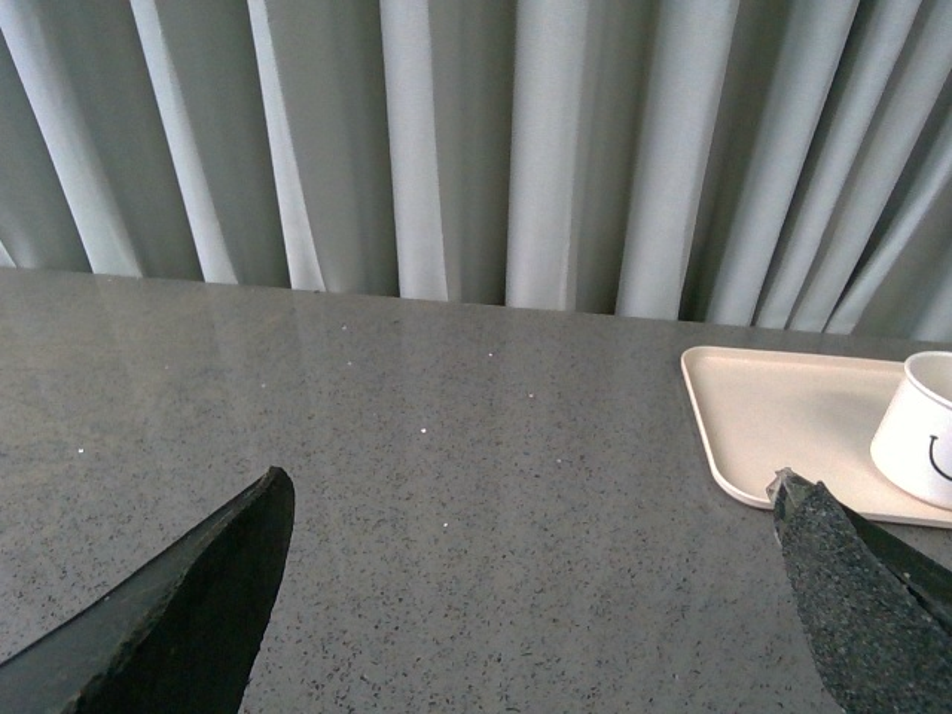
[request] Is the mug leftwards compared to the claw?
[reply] no
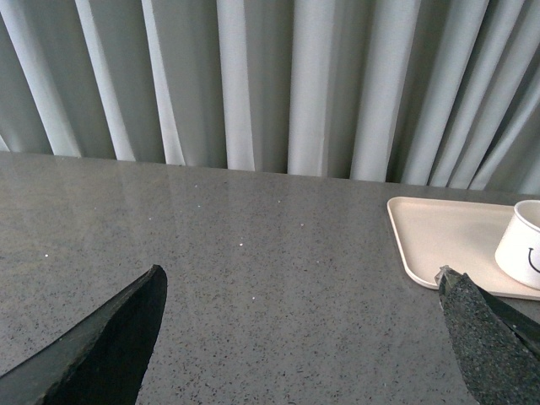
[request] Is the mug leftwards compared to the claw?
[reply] no
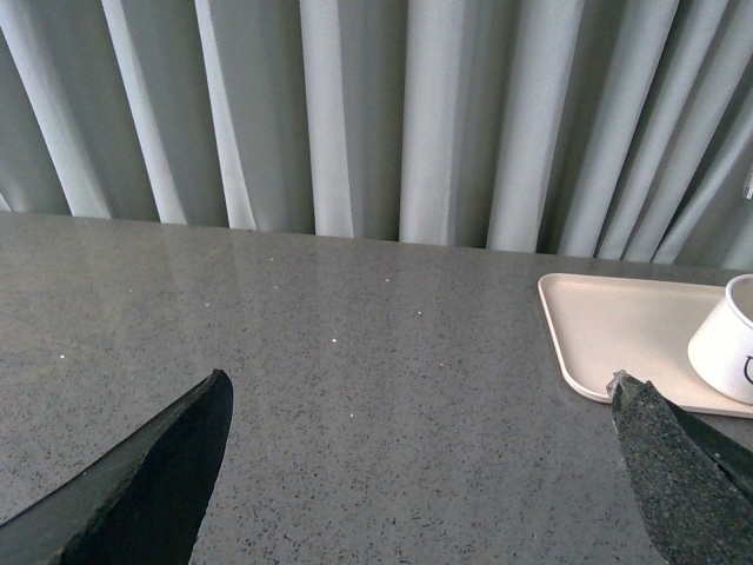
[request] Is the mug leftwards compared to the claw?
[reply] no
